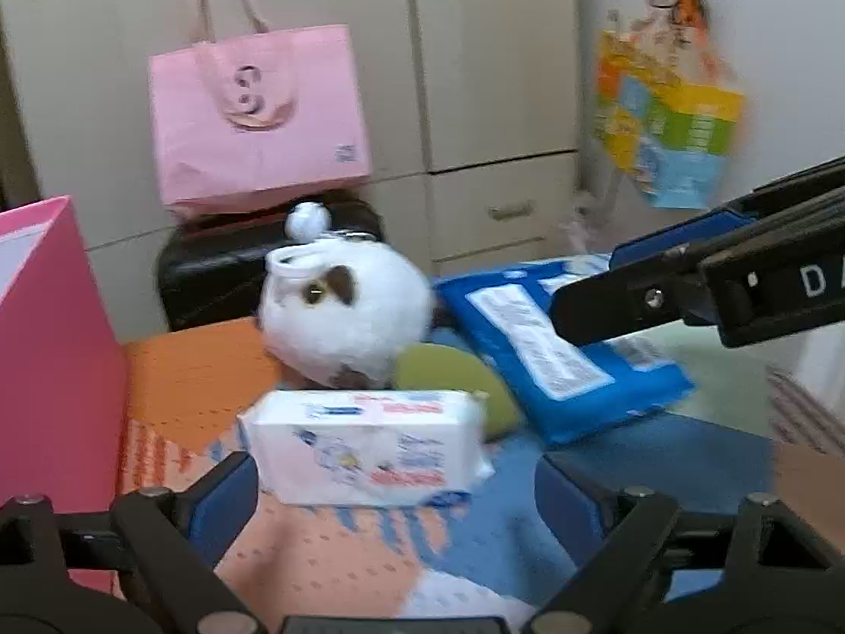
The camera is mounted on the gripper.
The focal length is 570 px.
Operator: For the longest reach from an image edge to the pink paper bag at (x=258, y=117), should the arm enter from the right or left edge?
Robot: right
Operator: Would panning the wrist camera slightly right bring the pink paper bag at (x=258, y=117) nearer the image centre?
Robot: no
